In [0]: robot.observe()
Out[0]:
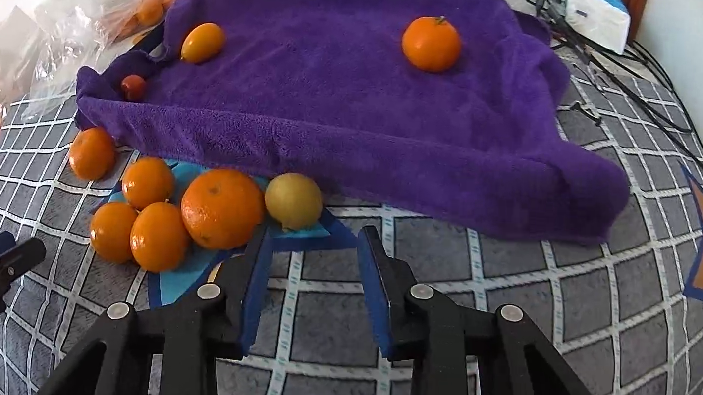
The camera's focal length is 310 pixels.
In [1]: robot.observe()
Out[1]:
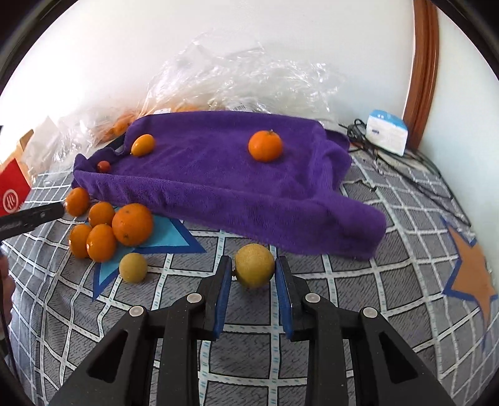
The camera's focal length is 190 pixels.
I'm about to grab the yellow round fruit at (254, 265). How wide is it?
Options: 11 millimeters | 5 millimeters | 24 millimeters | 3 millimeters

24 millimeters

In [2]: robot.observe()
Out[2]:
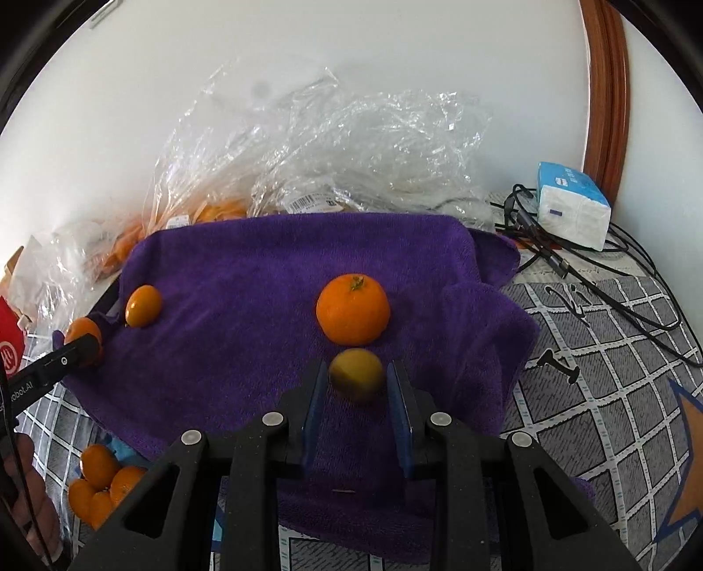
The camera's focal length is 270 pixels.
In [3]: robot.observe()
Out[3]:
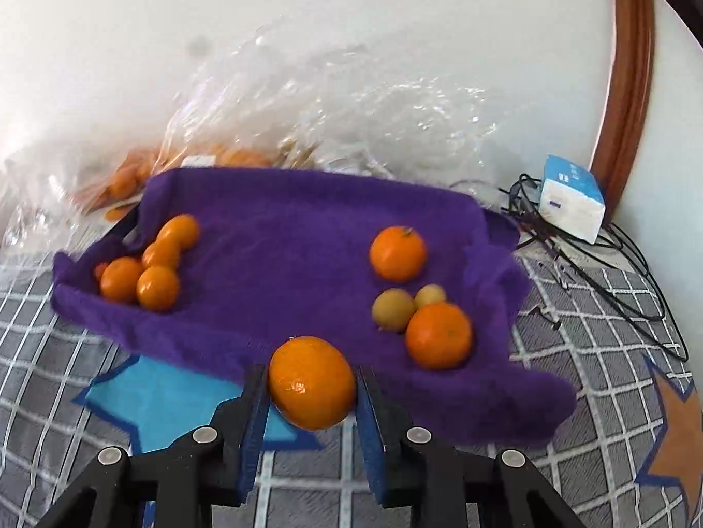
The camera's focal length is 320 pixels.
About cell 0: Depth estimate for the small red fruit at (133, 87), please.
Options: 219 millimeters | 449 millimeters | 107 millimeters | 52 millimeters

219 millimeters

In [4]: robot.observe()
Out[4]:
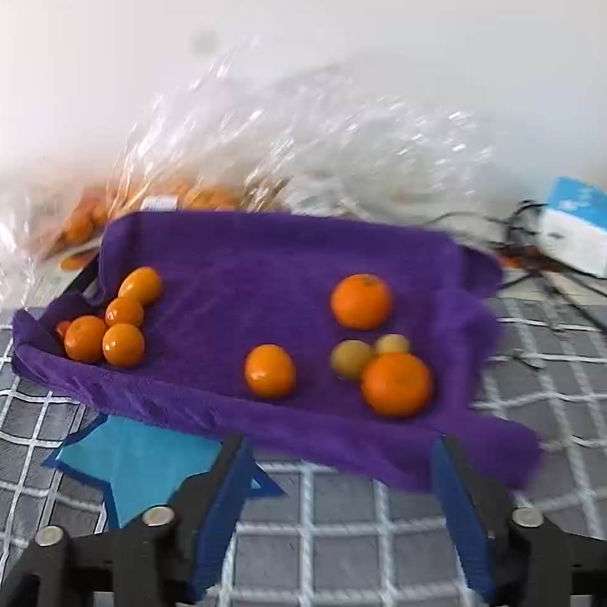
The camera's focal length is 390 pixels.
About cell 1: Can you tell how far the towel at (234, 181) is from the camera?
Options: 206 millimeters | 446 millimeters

206 millimeters

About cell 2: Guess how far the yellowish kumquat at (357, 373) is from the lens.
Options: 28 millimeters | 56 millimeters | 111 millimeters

111 millimeters

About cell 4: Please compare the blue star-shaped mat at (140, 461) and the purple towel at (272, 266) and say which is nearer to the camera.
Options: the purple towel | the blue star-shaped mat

the blue star-shaped mat

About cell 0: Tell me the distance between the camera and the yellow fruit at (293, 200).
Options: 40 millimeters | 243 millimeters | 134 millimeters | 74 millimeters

134 millimeters

